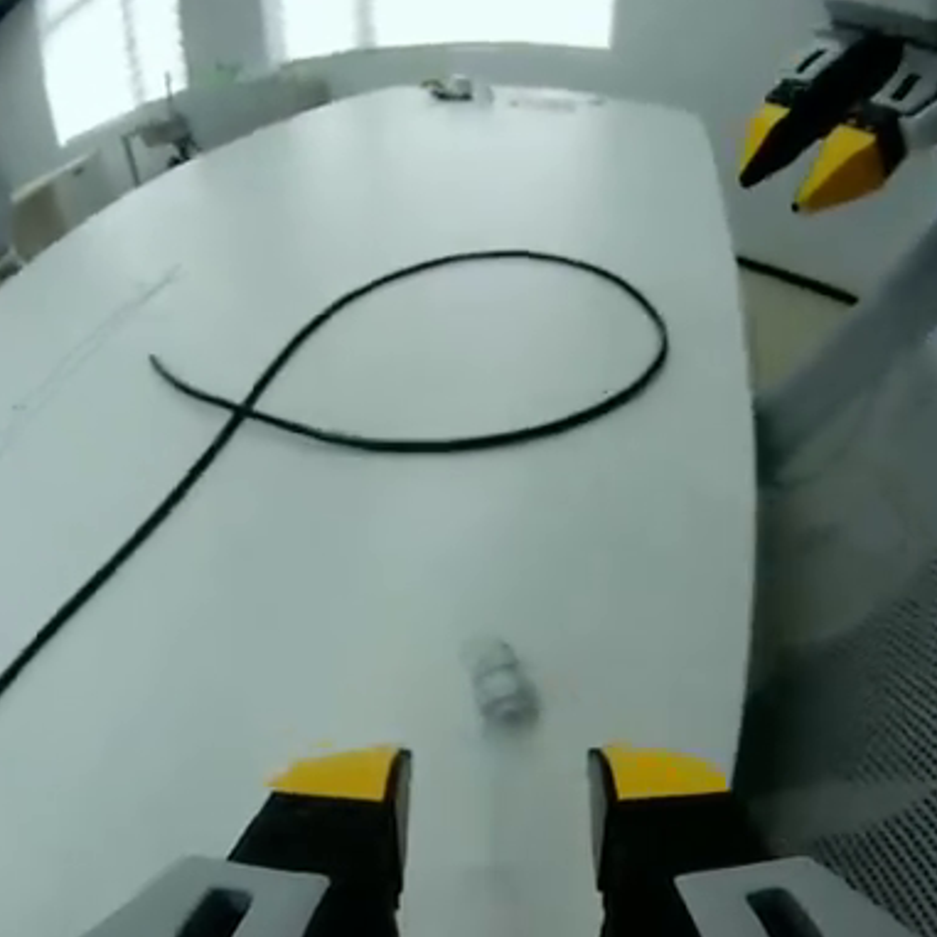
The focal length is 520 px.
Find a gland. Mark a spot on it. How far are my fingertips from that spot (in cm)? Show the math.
Where the fingertips would meet: pixel (512, 762), depth ≈ 11.6 cm
Gland: pixel (495, 687), depth ≈ 20.6 cm
Ahead = object depth − fingertip depth = 20.6 − 11.6 = 9.0 cm
Right of the fingertips ≈ -0.4 cm
Down from the fingertips ≈ 1.0 cm
Distance = √(ahead² + right² + down²) = √(9.0² + (-0.4)² + 1.0²) = 9.1 cm
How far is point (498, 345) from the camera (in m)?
0.351
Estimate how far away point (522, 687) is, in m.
0.204
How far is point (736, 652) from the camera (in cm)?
21.8
